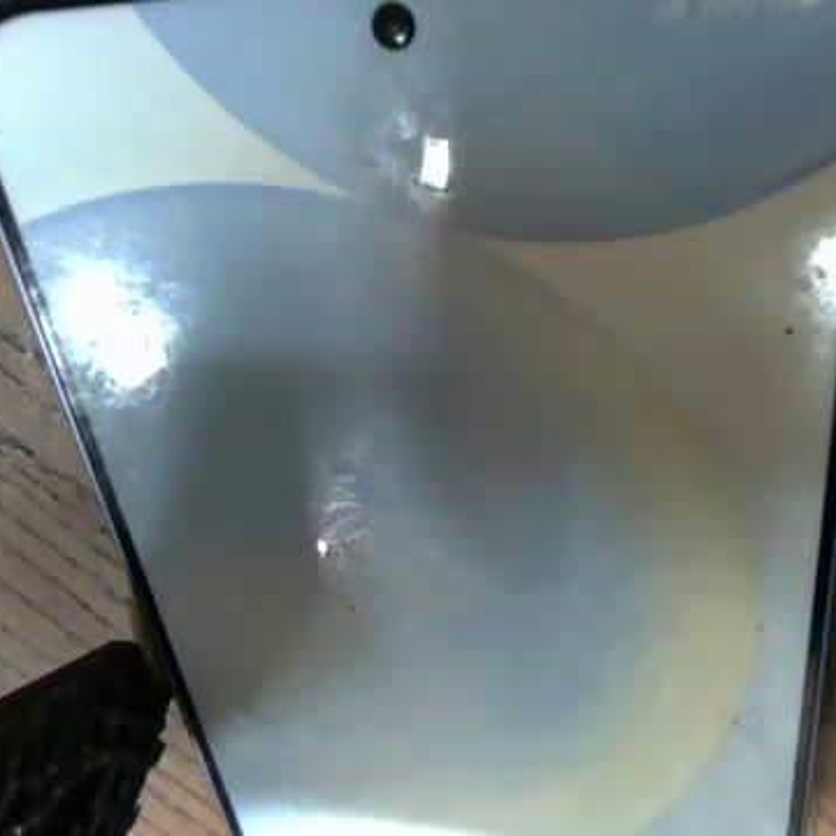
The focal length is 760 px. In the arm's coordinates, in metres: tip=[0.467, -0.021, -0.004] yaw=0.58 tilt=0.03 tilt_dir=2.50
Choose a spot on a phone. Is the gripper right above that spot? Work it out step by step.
Phone: pixel (437, 242)
Spot straight below the gripper: (517, 686)
Error right in the picture ≈ -0.007 m
Error up in the picture ≈ 0.056 m
Picture right, in the arm's axes = (cos(yaw), sin(yaw)) = (cos(0.58), sin(0.58)) = (0.836, 0.548)
Picture up, in the arm's axes = (-sin(yaw), cos(yaw)) = (-0.548, 0.836)
Move = error right × picture right + error up × picture up = -0.007 × (0.836, 0.548) + 0.056 × (-0.548, 0.836) = (-0.037, 0.043) m
Target = tip + move = (0.467, -0.021) + (-0.037, 0.043) = (0.430, 0.022) m
Distance to move = √((-0.037)² + 0.043²) = 0.057 m
Lined up (within 0.02 m)? 0.057 ≥ 0.02, so no
